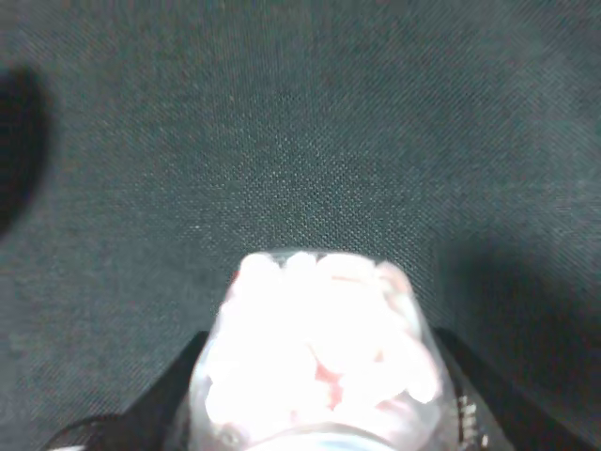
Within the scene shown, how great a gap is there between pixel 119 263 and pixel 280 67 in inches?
4.50

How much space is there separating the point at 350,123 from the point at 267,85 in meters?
0.041

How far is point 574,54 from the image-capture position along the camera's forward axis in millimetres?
250

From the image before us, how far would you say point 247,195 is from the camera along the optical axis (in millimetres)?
258

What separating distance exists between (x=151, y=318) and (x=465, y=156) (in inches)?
6.29

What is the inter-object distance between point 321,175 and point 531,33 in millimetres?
109

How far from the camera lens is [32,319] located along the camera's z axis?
0.266 metres

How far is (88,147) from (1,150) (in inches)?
1.54

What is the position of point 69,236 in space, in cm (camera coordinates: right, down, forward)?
(-10.6, 0.4, 26.1)

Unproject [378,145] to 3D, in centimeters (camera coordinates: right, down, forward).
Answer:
(3.4, -3.6, 25.5)

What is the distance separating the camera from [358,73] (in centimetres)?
25.2

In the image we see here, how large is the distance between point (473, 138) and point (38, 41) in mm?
196

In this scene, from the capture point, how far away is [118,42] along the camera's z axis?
0.252 metres

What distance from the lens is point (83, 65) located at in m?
0.254

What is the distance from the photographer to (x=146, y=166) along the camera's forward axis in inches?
10.14

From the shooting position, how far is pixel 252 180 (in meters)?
0.257

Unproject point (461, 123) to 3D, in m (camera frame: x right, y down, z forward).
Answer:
(0.070, -0.046, 0.254)

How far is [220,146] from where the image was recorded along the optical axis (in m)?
0.256
